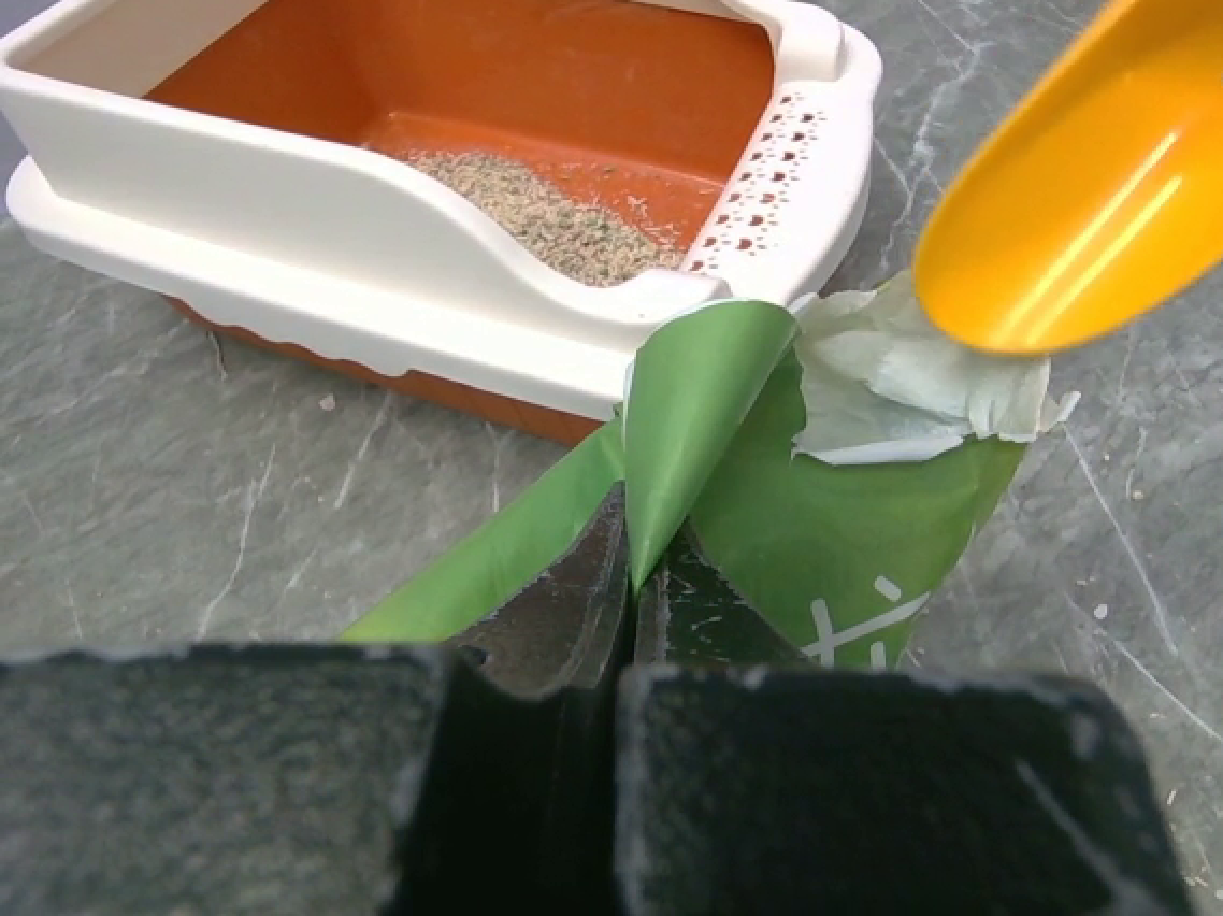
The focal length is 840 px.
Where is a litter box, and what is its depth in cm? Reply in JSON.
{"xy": [151, 119], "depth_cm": 32.9}
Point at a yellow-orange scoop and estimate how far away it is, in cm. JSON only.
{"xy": [1215, 93], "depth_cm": 18.3}
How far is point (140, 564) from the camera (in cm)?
40.0
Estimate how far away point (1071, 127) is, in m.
0.189
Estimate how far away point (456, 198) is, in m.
0.309
